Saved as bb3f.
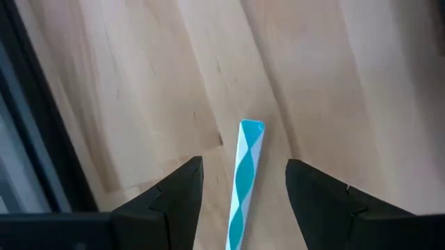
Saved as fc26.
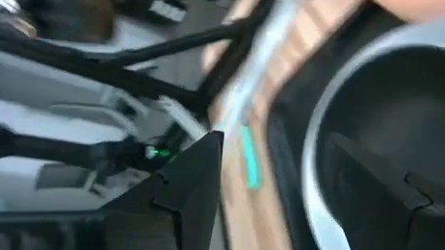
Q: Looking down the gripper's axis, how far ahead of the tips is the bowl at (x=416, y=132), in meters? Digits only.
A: 0.143
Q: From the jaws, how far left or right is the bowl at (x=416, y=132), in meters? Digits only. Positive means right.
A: 0.132
